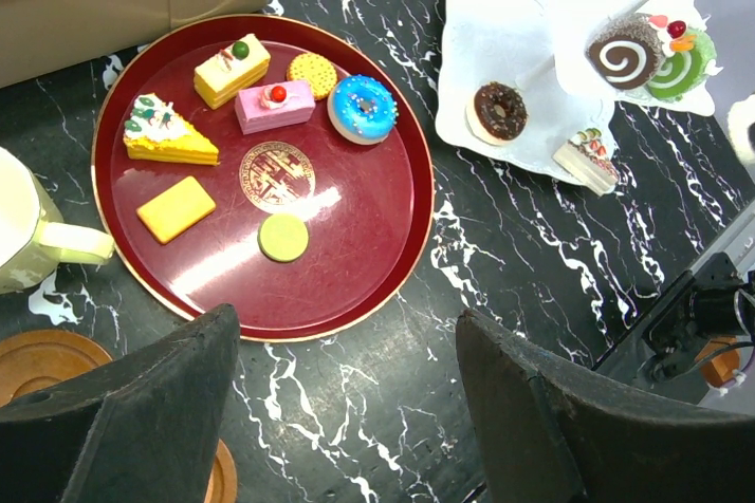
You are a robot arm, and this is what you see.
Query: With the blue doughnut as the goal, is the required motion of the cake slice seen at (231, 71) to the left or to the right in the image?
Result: Right.
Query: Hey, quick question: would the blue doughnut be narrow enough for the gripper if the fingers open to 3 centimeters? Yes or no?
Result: No.
